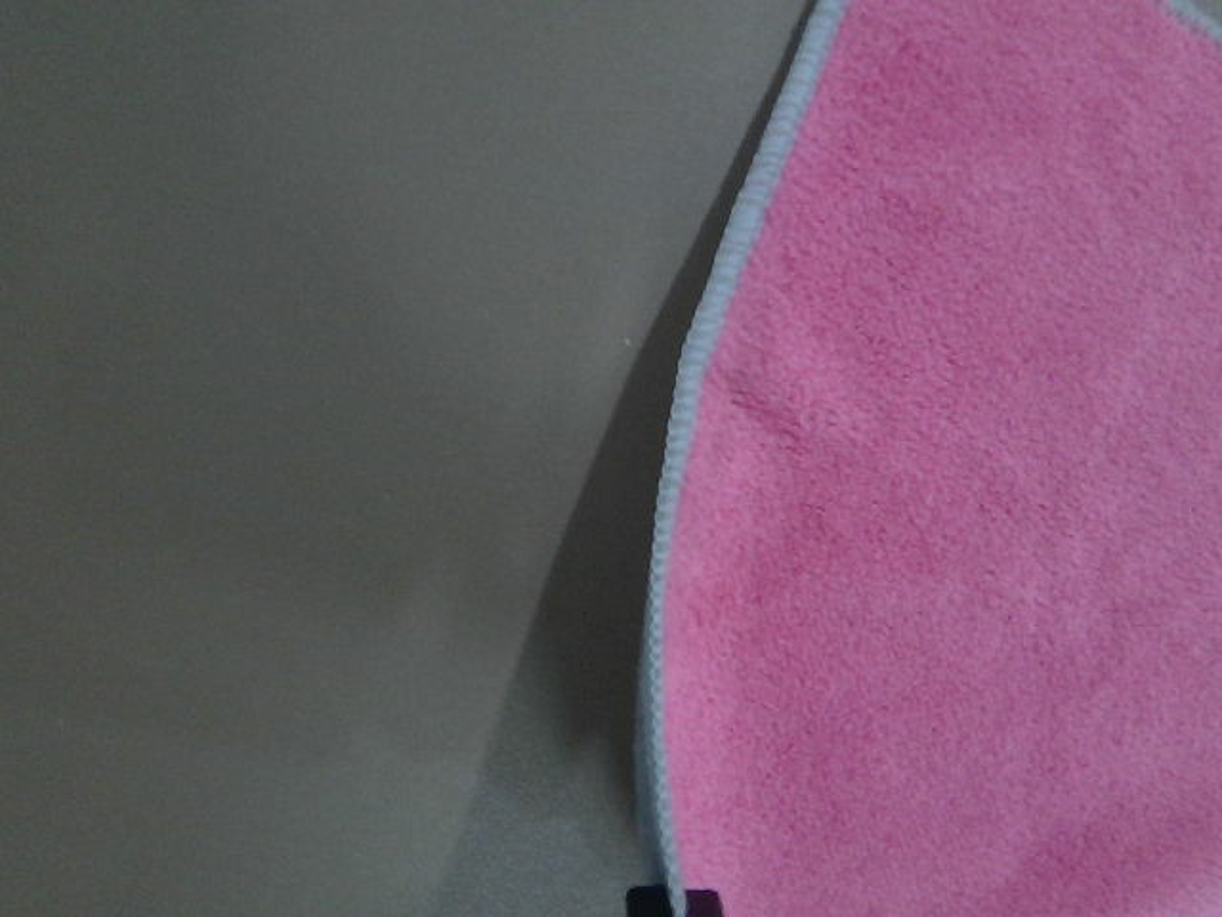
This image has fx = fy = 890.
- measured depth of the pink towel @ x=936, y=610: 20 cm.
